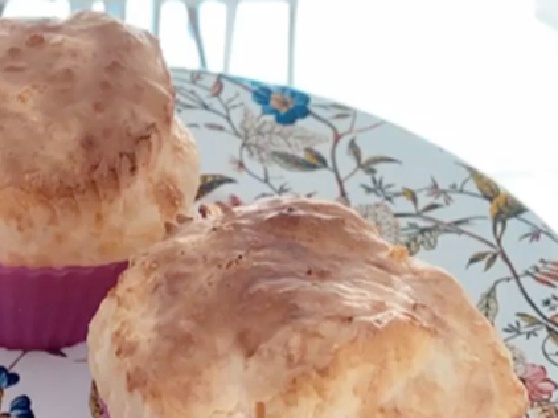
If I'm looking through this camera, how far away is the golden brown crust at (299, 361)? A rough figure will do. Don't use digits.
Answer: Thirty-four centimetres
